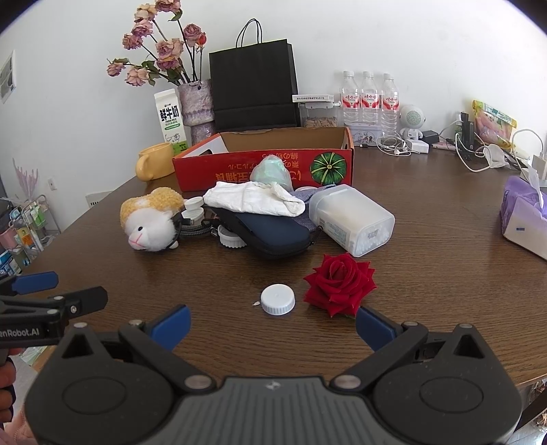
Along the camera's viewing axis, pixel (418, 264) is 241 mm out.
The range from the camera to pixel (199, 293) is 241 mm.
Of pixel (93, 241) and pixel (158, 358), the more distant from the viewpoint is pixel (93, 241).
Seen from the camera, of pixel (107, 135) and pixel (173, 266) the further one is pixel (107, 135).
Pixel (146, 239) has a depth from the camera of 277 mm.
